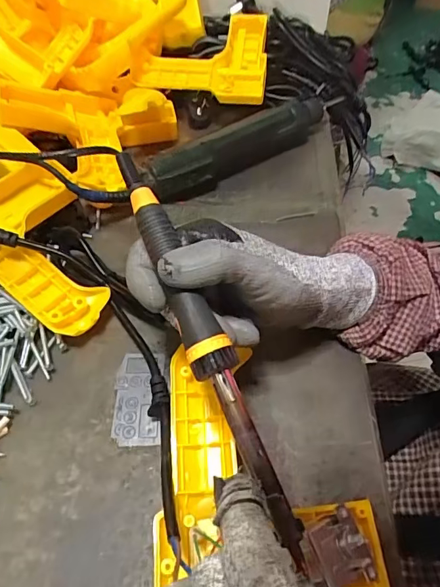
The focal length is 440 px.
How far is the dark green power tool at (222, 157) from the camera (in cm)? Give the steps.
Opposite edges: (149, 185), (323, 113)
True size across the line of sight ≈ 19.6 cm
Apparent size = √((323 - 149)² + (185 - 113)²) = 188 px
Distance = focal length × true size / apparent size = 440 × 19.6 / 188 = 45.9 cm
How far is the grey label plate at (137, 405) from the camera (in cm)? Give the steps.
Opposite edges: (130, 353), (135, 447)
True size across the line of sight ≈ 6.7 cm
Apparent size = √((135 - 130)² + (447 - 353)²) = 94 px
Distance = focal length × true size / apparent size = 440 × 6.7 / 94 = 31.4 cm
